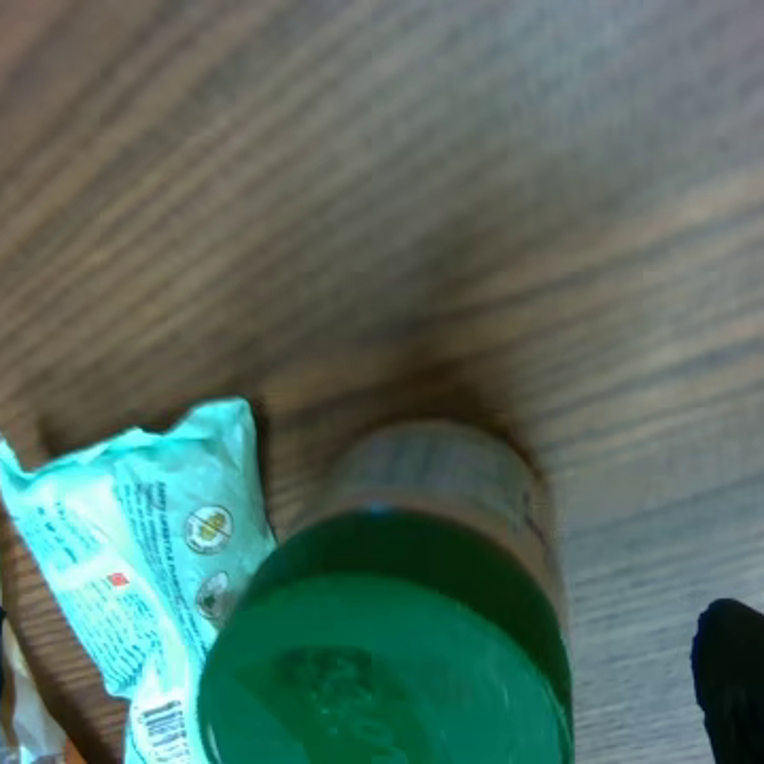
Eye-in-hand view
If you edit the photo so the green lid and the green-and-white soft packet at (139,512) trade places, would the green lid then be on the left or right of the green-and-white soft packet at (139,512)?

Left

Which has less clearance from the photo's bottom edge, the green-and-white soft packet at (139,512) or the green lid?

The green lid

If the green-and-white soft packet at (139,512) and the green lid exchange spots in this image, where does the green-and-white soft packet at (139,512) sit relative to the green lid, right or left?

Right

